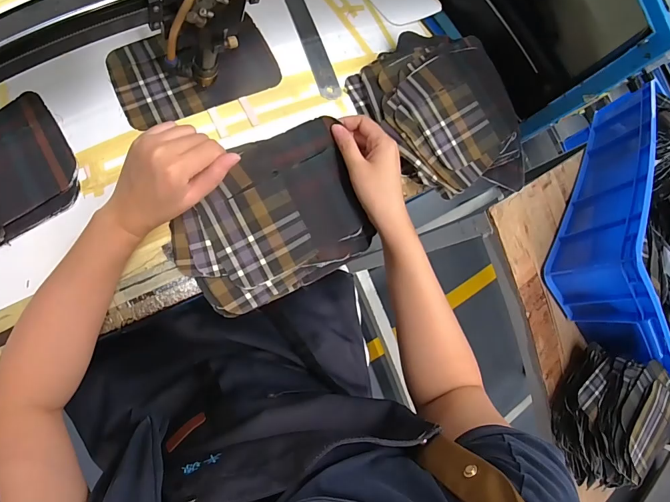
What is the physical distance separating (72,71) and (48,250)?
22.2 centimetres

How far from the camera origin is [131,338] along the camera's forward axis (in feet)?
2.009

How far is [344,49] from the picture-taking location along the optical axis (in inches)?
20.36

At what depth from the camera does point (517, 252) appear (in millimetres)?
614

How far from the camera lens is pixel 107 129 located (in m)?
0.387

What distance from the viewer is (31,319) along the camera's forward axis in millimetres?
286

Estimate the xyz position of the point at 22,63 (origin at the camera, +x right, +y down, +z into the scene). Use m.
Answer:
(-0.255, -0.163, 0.245)

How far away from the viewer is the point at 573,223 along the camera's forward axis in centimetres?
64.3

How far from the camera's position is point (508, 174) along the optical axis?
572 millimetres

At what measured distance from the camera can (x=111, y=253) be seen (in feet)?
1.090

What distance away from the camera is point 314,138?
46.2 cm

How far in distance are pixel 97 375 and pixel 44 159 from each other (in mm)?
362

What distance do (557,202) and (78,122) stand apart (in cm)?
75.8

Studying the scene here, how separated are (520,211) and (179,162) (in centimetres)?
53.1

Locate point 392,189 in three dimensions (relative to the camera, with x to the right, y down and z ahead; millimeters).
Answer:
(63, -64, 434)

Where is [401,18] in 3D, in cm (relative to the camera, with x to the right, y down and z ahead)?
(12.2, -35.4, 56.1)

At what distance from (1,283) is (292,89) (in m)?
0.408

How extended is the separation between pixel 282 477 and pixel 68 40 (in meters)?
0.409
